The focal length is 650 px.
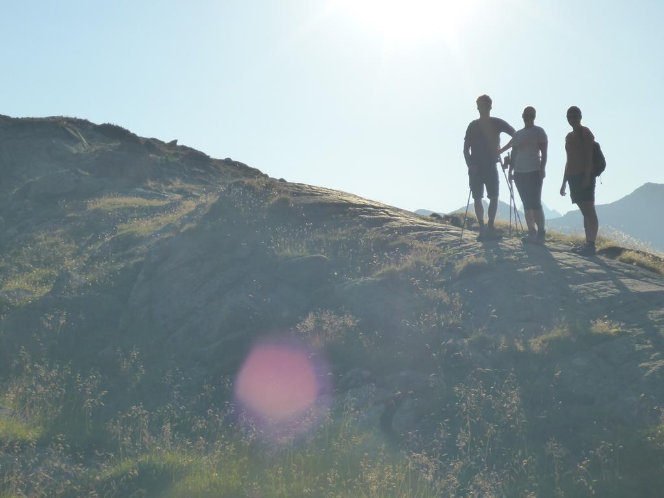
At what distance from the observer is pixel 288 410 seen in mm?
6934

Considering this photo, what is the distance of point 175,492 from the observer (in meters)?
5.54

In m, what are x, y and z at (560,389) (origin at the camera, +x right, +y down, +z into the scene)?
(2.27, 1.39, 6.40)

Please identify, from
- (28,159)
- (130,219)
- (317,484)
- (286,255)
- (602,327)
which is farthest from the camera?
(28,159)

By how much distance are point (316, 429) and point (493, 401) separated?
1750mm

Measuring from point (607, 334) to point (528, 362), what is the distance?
0.97 metres

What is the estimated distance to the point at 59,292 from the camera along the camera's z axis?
1084 cm

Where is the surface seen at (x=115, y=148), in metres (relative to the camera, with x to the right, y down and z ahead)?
(-8.80, -4.09, 26.20)

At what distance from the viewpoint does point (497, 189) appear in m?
11.2

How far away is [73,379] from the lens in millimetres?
8266

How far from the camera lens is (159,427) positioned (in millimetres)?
7074

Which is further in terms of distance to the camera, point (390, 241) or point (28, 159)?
point (28, 159)

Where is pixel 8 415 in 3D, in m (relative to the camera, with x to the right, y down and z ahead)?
(-3.53, 1.81, 7.03)

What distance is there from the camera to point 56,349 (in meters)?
9.07

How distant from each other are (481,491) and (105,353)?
5531mm

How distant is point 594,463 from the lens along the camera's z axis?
214 inches

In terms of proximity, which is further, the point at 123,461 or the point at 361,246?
the point at 361,246

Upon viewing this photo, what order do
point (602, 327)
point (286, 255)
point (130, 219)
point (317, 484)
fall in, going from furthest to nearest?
point (130, 219)
point (286, 255)
point (602, 327)
point (317, 484)

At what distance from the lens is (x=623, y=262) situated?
973 cm

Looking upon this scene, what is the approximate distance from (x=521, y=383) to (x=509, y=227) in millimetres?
6028

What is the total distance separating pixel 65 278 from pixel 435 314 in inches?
264

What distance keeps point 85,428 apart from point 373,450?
10.6ft

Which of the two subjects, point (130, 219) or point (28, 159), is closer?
point (130, 219)
